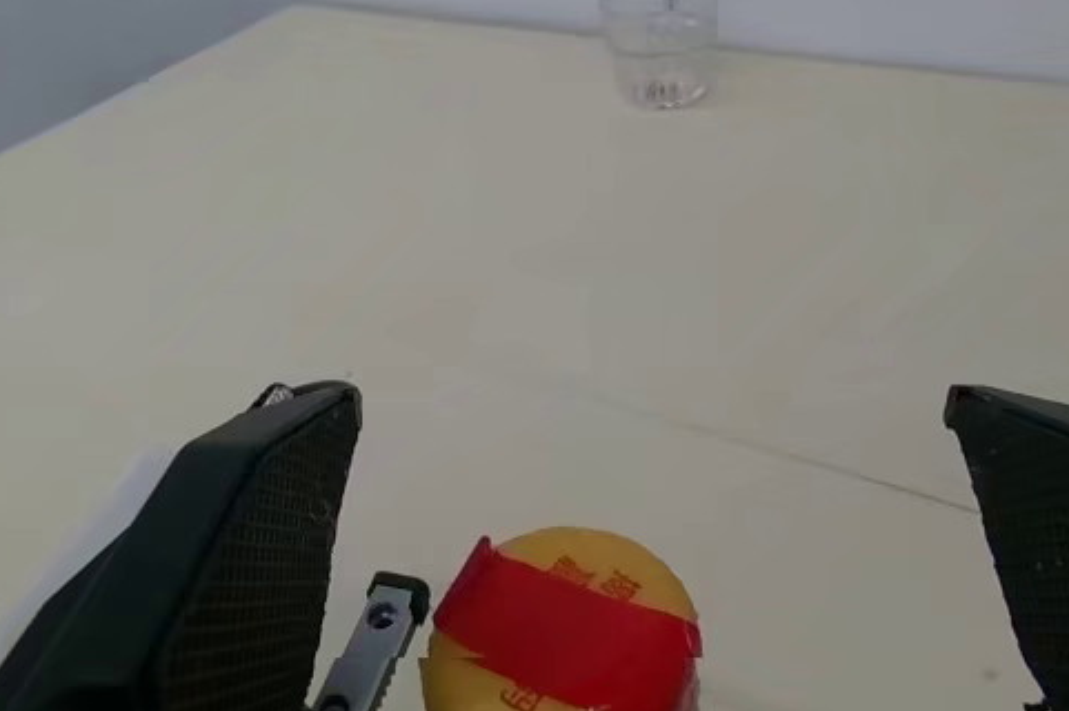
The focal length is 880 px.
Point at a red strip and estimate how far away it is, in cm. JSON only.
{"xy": [603, 654], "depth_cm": 9.0}
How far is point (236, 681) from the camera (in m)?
0.067
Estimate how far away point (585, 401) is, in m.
0.412
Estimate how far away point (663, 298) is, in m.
0.469
